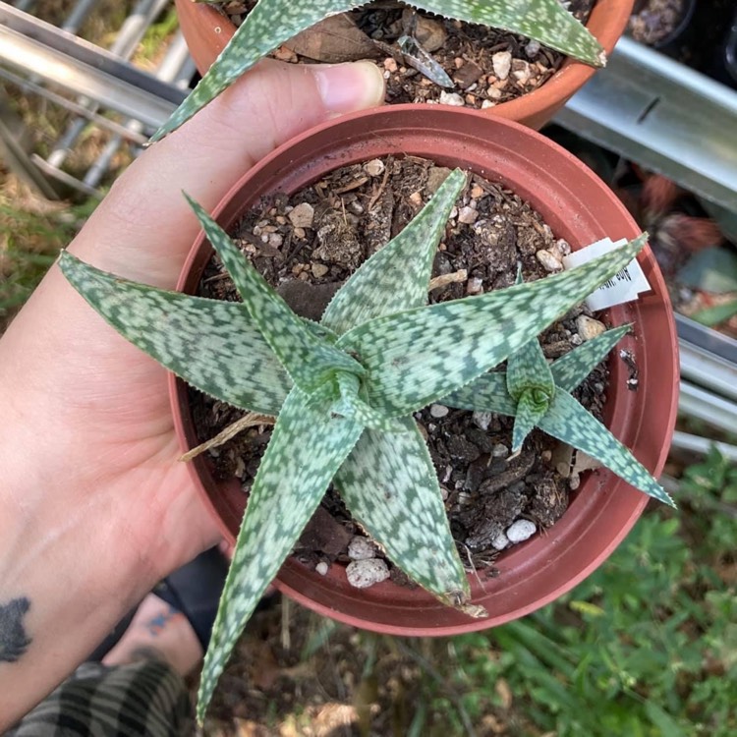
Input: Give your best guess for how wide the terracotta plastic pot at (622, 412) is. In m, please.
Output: 0.144 m
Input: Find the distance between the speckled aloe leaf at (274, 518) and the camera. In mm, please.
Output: 262 mm
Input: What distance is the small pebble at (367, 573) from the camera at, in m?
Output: 0.316 m
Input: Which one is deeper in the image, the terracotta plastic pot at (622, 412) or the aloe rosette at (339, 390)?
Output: the terracotta plastic pot
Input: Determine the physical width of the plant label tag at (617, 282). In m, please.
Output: 0.021 m
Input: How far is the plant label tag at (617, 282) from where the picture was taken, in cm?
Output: 31.3 cm
